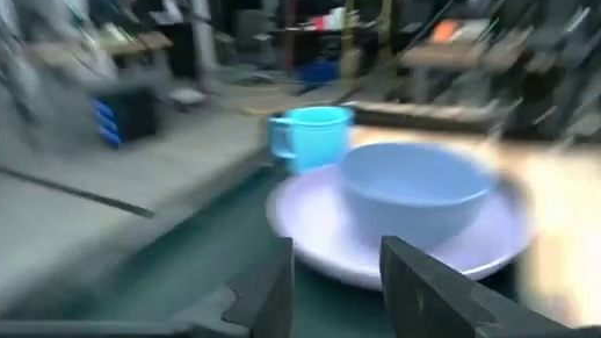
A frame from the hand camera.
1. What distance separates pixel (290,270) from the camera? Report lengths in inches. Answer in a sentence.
The distance between the lens and pixel (290,270) is 4 inches.
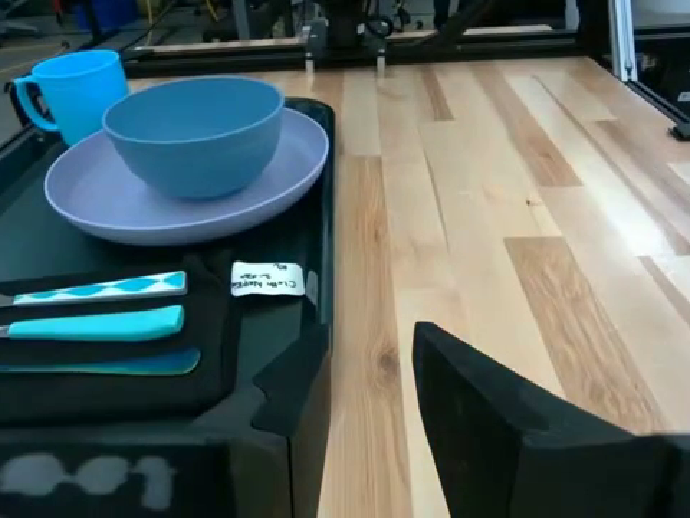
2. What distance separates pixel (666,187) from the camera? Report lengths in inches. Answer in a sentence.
The distance between the lens and pixel (666,187) is 16 inches.
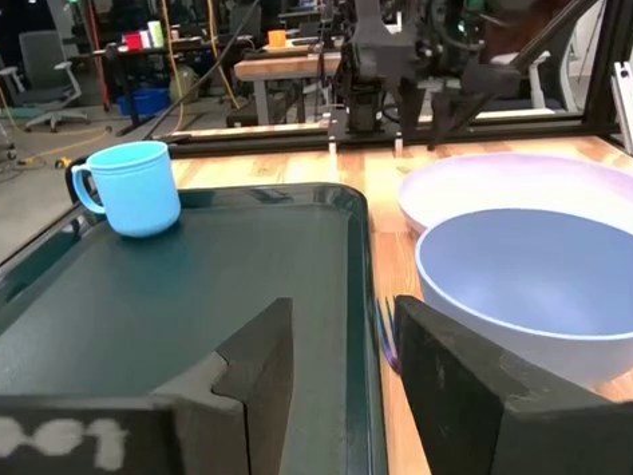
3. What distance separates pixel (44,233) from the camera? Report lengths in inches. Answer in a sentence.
The distance between the lens and pixel (44,233) is 19 inches.
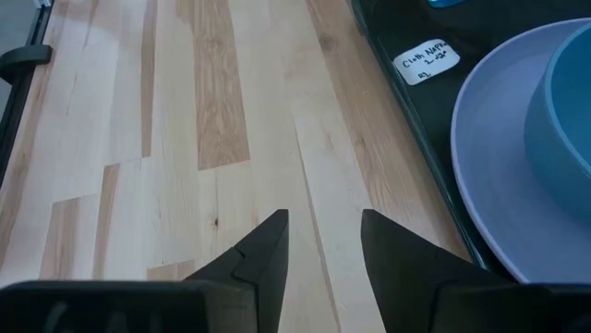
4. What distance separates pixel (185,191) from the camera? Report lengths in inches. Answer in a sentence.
The distance between the lens and pixel (185,191) is 10 inches.
